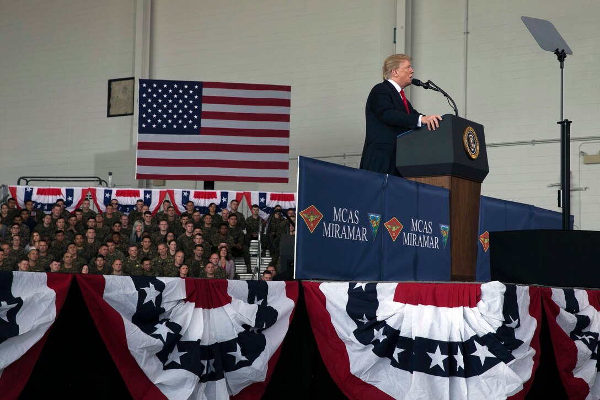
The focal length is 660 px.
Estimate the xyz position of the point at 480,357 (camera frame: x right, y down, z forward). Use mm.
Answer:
(772, 671, 2803)

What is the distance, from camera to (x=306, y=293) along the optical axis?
326 cm

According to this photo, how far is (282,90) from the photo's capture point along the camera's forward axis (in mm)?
10945

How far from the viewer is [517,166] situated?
35.3 feet

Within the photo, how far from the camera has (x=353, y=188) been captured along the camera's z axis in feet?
11.6

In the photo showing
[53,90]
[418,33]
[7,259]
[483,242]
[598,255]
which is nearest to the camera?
[598,255]

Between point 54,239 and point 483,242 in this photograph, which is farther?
point 54,239

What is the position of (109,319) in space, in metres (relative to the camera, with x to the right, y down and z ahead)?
(-0.74, 0.46, 2.55)

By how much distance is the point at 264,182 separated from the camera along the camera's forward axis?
1195 cm

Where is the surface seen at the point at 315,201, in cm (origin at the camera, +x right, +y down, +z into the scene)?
(8, 1, 335)

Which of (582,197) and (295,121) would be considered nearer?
(582,197)

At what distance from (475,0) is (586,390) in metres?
8.97

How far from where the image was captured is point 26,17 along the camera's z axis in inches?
601

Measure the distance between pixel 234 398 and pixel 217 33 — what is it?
11.6 meters

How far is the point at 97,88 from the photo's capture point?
14.5m

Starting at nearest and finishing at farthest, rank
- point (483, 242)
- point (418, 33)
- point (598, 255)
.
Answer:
point (598, 255)
point (483, 242)
point (418, 33)

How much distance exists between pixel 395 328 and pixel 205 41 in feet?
38.2

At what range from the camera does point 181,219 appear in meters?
11.1

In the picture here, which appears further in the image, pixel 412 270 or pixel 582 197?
pixel 582 197

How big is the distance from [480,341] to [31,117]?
1417cm

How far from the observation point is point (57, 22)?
15008mm

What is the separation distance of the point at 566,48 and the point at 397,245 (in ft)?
8.87

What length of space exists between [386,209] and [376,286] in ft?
2.35
